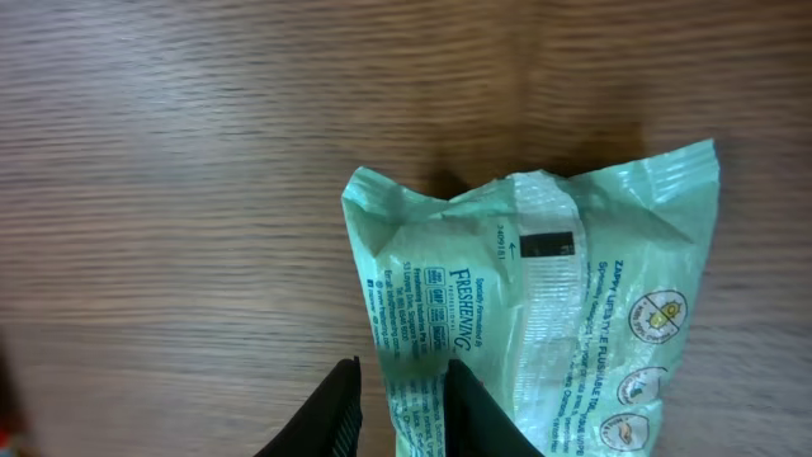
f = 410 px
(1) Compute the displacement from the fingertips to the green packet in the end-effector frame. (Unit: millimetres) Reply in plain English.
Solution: 27 millimeters right, 27 millimeters up and 2 millimeters forward in the gripper frame.
